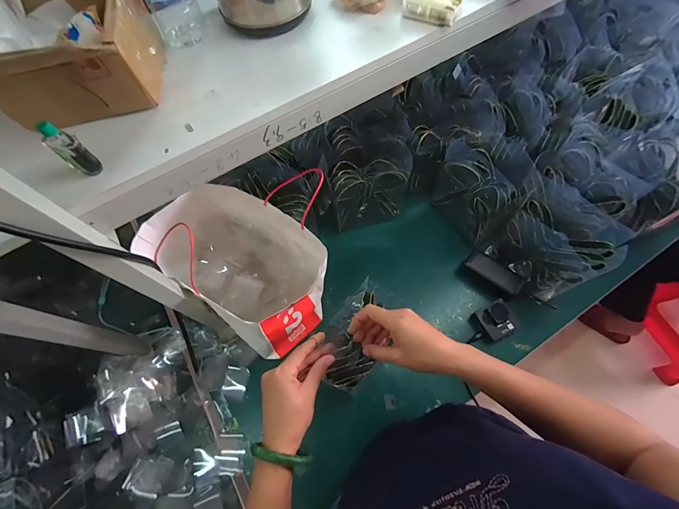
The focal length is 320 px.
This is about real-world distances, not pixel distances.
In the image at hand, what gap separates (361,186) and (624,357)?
60.53 inches

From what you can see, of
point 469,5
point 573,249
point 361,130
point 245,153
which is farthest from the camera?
point 361,130

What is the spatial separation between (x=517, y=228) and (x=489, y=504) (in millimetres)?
592

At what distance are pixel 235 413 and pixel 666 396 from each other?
187.1 centimetres

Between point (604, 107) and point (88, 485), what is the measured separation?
1471mm

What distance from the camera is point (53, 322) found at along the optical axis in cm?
53.3

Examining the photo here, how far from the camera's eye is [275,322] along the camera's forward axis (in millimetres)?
600

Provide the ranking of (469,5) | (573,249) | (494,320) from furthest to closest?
(494,320) > (573,249) > (469,5)

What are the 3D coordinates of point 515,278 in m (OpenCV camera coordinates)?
(0.408, 0.055, 0.734)

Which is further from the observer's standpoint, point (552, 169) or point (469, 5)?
point (552, 169)

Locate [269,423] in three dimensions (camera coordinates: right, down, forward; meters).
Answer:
(-0.087, 0.210, 0.394)

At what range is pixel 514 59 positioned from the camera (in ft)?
2.805

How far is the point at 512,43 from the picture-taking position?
83.9 cm

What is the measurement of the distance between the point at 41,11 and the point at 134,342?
58.3 cm

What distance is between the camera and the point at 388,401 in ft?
2.182

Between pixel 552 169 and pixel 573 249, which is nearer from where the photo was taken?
pixel 573 249

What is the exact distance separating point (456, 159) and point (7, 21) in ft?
2.476

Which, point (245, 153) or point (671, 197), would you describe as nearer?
point (245, 153)

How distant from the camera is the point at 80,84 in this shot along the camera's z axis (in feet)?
1.175

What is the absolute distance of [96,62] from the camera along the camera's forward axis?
0.346m

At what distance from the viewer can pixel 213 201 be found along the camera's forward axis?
675mm

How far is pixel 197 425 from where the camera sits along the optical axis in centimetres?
68.4

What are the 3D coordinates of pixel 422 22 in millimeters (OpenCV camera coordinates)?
(118, -328, 448)
